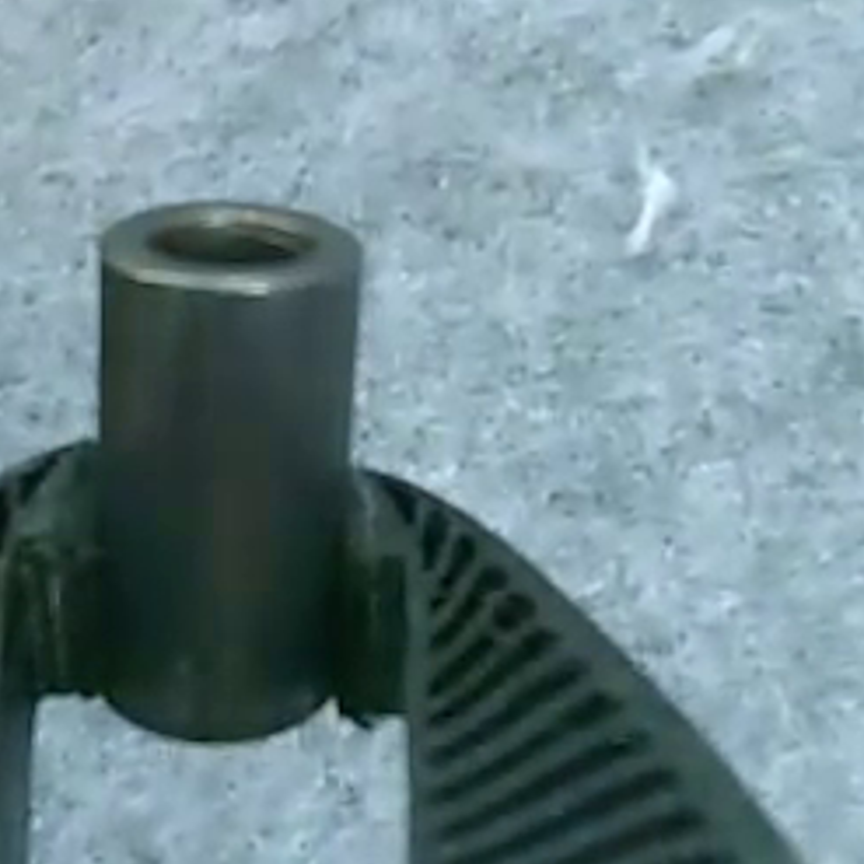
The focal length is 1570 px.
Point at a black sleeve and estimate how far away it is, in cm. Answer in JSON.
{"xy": [229, 414], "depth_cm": 10.7}
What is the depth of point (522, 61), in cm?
19.0
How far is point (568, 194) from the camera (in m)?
0.185
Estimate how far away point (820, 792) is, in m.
0.167
